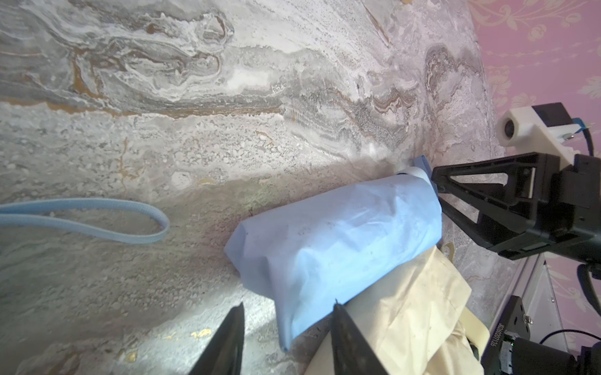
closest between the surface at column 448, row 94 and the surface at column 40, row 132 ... the surface at column 40, row 132
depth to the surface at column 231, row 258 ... 137 millimetres
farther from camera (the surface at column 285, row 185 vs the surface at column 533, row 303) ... the surface at column 533, row 303
